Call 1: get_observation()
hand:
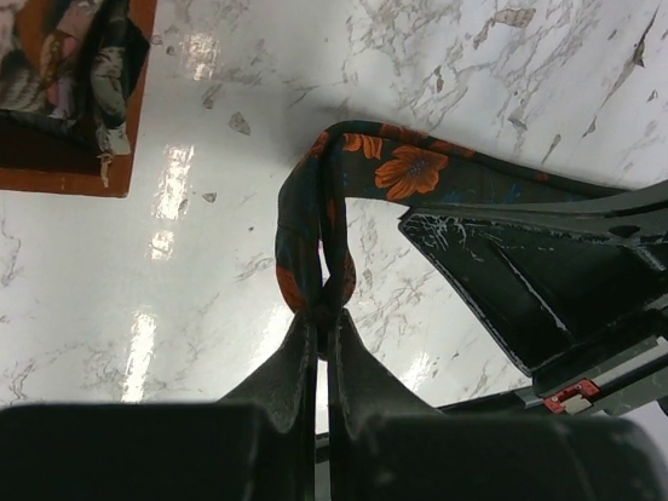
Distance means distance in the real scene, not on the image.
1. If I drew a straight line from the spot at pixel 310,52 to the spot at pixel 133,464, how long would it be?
about 18.5 centimeters
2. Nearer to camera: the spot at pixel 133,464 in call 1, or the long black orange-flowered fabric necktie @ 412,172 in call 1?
the spot at pixel 133,464 in call 1
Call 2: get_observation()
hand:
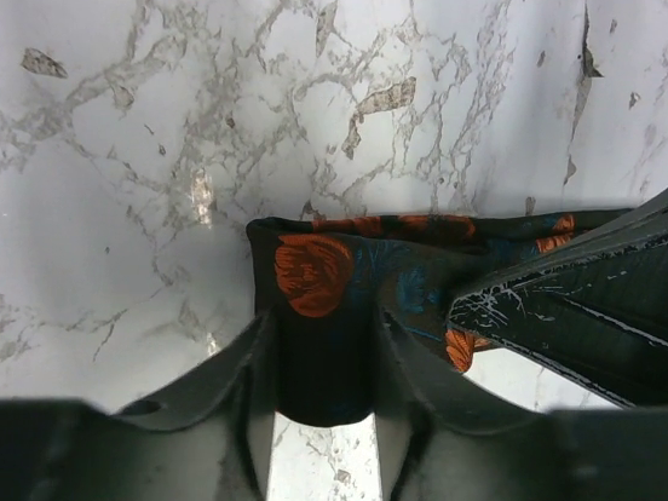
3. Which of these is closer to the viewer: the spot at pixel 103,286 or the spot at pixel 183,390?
the spot at pixel 183,390
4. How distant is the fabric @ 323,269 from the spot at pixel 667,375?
about 11.2 centimeters
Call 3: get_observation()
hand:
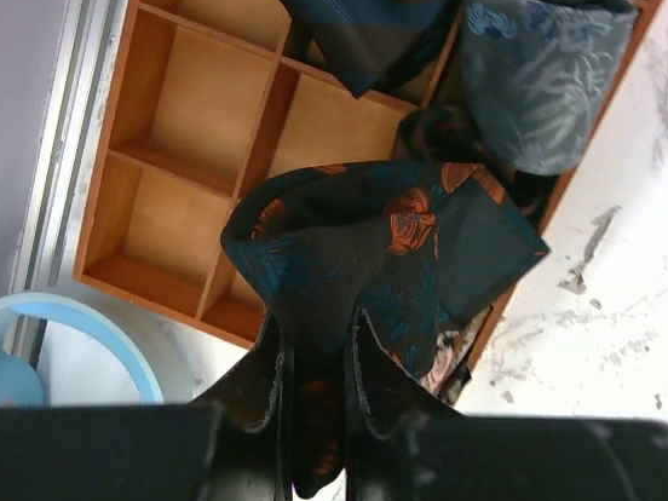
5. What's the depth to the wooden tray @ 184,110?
about 31.3 centimeters
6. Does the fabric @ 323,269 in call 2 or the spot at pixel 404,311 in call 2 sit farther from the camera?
the spot at pixel 404,311 in call 2
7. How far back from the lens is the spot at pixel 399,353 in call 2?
about 10.1 centimeters
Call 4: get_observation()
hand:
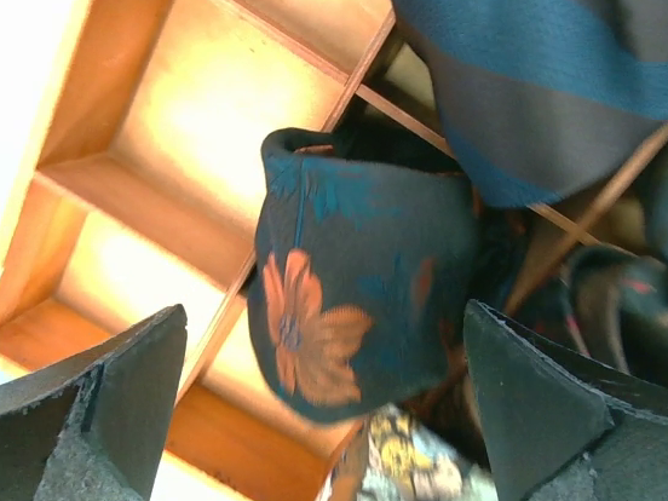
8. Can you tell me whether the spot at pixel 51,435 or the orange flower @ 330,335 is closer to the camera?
the spot at pixel 51,435
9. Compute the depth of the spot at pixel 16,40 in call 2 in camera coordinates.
about 10.8 centimeters
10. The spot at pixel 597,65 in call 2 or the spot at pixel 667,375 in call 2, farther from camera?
the spot at pixel 597,65 in call 2
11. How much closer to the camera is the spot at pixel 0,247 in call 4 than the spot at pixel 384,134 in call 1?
4.6 centimeters
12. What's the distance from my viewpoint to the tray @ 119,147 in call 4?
about 20.4 centimeters
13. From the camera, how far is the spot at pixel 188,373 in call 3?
about 36.9 centimeters
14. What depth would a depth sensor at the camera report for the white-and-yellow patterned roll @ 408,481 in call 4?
about 14.6 centimeters
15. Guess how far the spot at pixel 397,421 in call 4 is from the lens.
about 15.3 centimeters
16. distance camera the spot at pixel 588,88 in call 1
about 29.3 centimeters
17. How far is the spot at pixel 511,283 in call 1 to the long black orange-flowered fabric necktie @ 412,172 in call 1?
about 7.6 centimeters
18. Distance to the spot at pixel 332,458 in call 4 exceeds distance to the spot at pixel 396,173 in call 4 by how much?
about 13.6 centimeters
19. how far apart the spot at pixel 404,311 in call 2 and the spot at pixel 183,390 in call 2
about 9.1 centimeters
